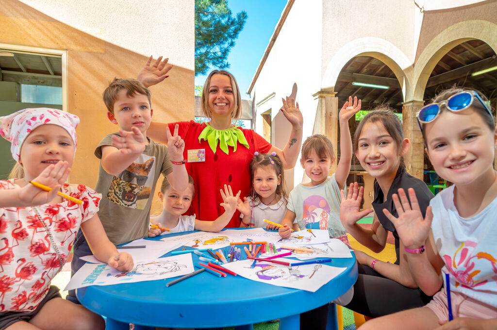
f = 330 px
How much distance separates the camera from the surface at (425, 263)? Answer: 30.2 inches
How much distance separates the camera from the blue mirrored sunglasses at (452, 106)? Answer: 27.6 inches
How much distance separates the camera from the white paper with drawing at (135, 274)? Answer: 27.5 inches
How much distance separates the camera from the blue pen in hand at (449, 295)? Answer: 28.5 inches
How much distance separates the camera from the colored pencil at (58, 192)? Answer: 29.2 inches
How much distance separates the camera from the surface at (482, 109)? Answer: 26.9 inches
